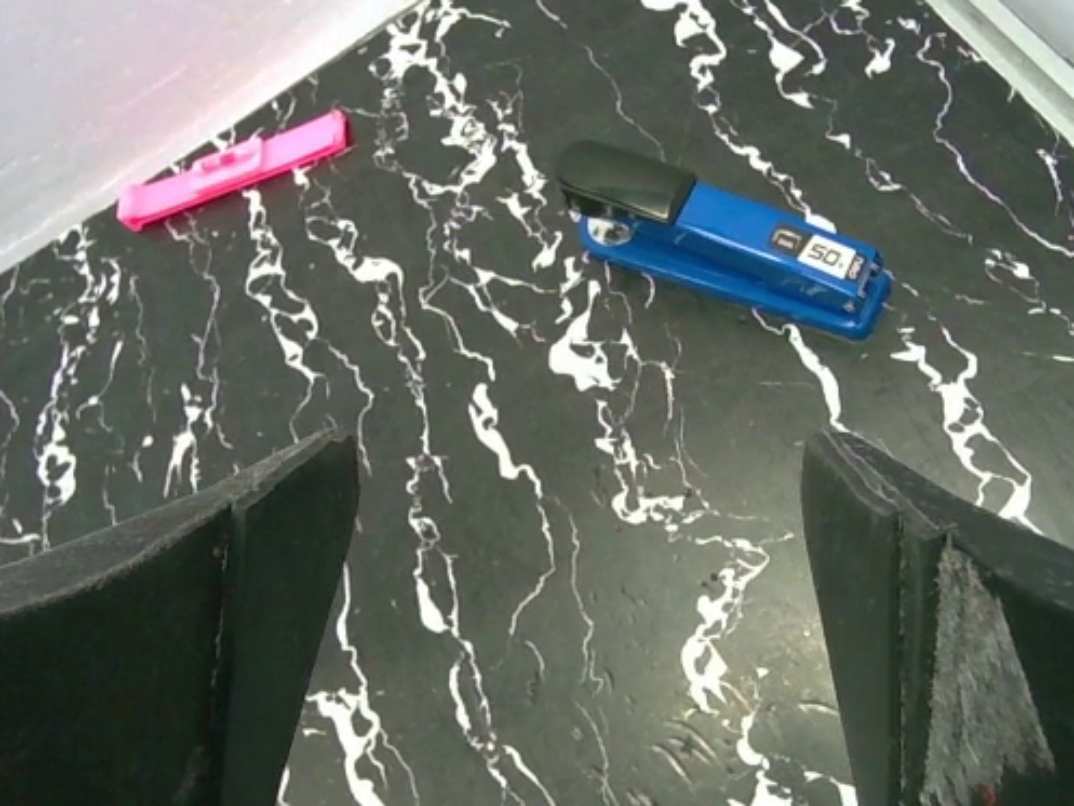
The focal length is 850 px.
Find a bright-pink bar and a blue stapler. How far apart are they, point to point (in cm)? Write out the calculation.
Bright-pink bar: pixel (260, 158), depth ≈ 51.6 cm
Blue stapler: pixel (649, 215), depth ≈ 35.5 cm
Difference across the image ≈ 24.0 cm
Depth difference = 51.6 − 35.5 = 16.1 cm
Distance = √(difference across the image² + depth difference²) = √(24.0² + 16.1²) = 28.9 cm
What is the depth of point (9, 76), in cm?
50.0
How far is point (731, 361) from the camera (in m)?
0.374
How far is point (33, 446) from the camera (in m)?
0.491
